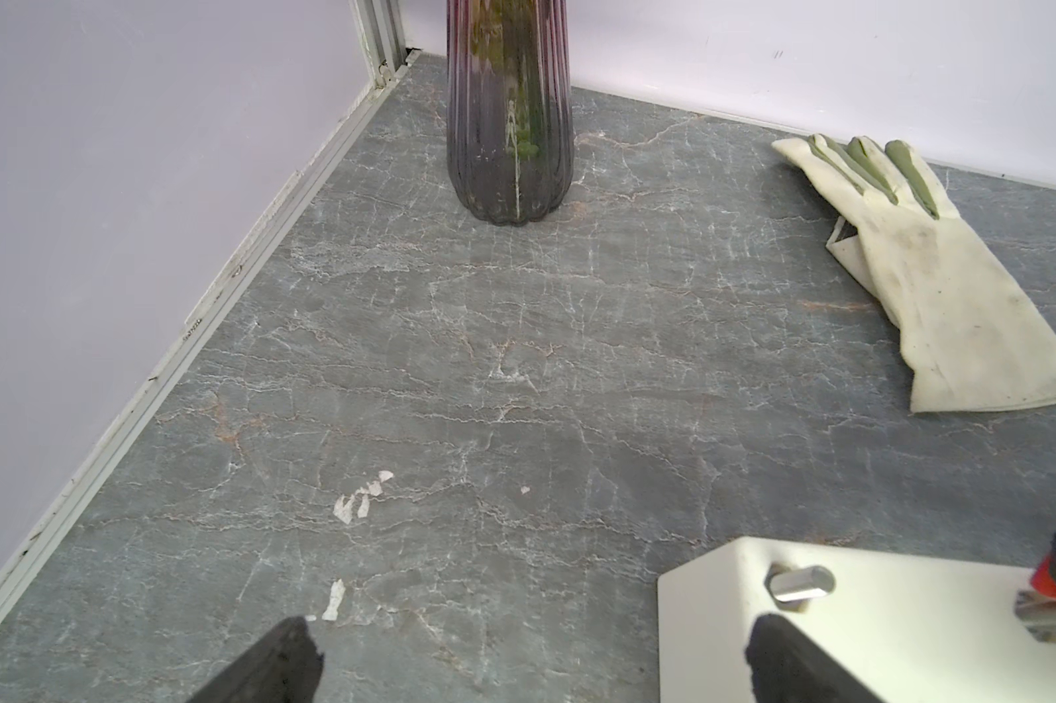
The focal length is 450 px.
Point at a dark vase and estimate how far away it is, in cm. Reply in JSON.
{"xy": [509, 125], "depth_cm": 31.8}
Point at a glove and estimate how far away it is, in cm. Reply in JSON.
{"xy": [986, 357], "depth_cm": 30.7}
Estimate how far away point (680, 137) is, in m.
0.418
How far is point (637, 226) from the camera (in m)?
0.368
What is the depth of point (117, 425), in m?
0.292
